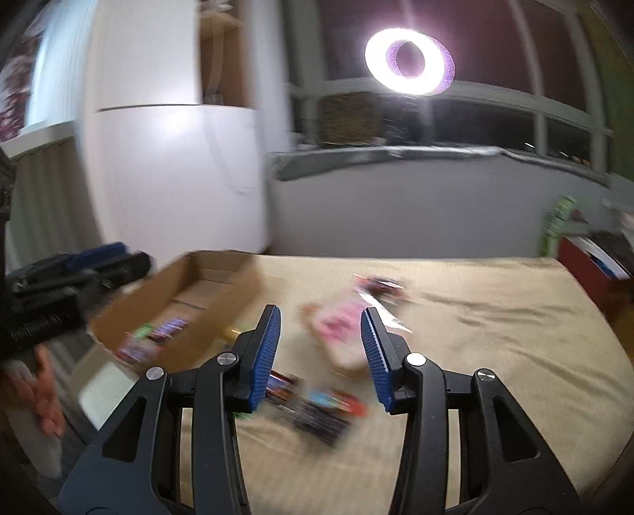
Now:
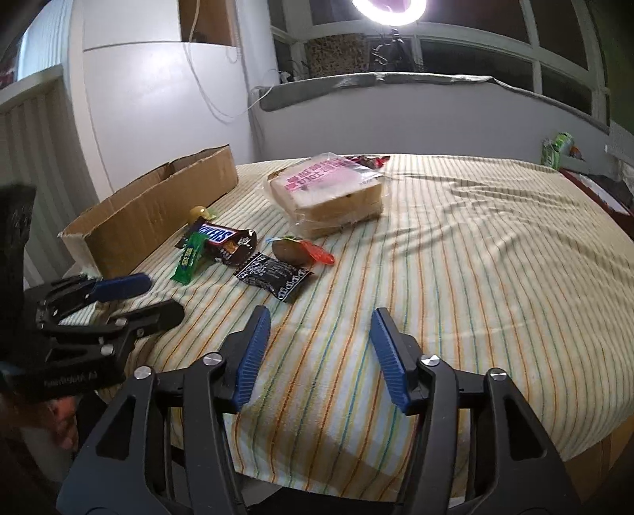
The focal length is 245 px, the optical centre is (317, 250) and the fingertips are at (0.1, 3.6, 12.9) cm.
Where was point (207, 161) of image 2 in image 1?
[239, 281]
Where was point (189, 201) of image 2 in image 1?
[224, 321]
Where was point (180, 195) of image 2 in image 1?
[217, 318]
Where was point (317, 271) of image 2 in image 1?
[356, 422]
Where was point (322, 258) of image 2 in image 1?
[359, 411]
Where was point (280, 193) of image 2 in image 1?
[316, 336]
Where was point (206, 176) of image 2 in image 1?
[238, 295]
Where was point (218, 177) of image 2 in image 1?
[248, 292]
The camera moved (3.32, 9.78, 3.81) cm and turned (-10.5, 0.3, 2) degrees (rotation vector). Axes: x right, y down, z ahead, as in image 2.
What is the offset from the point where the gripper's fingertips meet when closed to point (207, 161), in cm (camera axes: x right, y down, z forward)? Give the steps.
Same point in image 1: (239, 281)
Lens distortion: too large to triangulate
Depth by eye ~ 27.0 cm
Right of the camera ~ -13.8 cm
Down from the camera ~ -11.3 cm
Offset = (right, down, depth) - fingertips = (-13.8, -11.3, 27.0) - (0.1, 3.6, 12.9) = (-13.9, -14.9, 14.1) cm
Between the fingers? no
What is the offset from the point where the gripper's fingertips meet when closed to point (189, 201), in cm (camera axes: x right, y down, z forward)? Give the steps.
Same point in image 1: (224, 321)
Lens distortion: too large to triangulate
Depth by eye ~ 25.7 cm
Right of the camera ~ -15.1 cm
Down from the camera ~ -5.9 cm
Offset = (right, down, depth) - fingertips = (-15.1, -5.9, 25.7) - (0.1, 3.6, 12.9) = (-15.2, -9.5, 12.8) cm
Between the fingers? no
